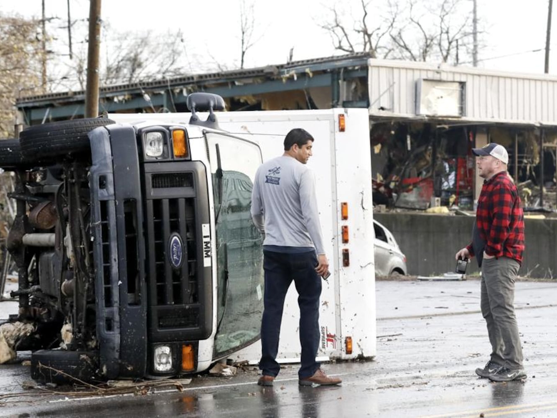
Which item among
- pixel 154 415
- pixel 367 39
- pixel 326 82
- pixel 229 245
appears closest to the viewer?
pixel 154 415

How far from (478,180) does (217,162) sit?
1008 inches

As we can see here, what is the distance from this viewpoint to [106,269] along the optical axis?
7412mm

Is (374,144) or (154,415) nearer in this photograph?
(154,415)

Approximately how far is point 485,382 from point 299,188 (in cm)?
215

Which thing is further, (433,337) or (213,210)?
(433,337)

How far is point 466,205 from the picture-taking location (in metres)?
32.7

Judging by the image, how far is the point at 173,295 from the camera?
747cm

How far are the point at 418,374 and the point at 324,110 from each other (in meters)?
2.47

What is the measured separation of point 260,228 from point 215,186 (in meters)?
0.54

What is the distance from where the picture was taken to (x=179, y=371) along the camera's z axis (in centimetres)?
758

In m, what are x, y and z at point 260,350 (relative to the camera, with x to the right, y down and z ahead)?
(-0.15, 1.21, 8.73)

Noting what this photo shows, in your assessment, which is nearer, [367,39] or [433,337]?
[433,337]

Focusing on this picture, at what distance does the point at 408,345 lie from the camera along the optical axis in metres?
10.9

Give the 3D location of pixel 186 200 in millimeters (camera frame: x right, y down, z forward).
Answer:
(-681, -63, 7508)

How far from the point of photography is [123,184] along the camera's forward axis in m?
7.36

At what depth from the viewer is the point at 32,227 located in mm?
9786

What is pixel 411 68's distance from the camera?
1147 inches

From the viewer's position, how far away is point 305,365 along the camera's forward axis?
784 cm

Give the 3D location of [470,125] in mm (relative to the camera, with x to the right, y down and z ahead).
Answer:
(6025, -2632, 31931)

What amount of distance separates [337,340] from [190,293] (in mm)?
2029

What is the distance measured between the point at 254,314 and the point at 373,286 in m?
1.35

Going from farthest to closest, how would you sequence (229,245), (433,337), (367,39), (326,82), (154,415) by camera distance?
(367,39), (326,82), (433,337), (229,245), (154,415)
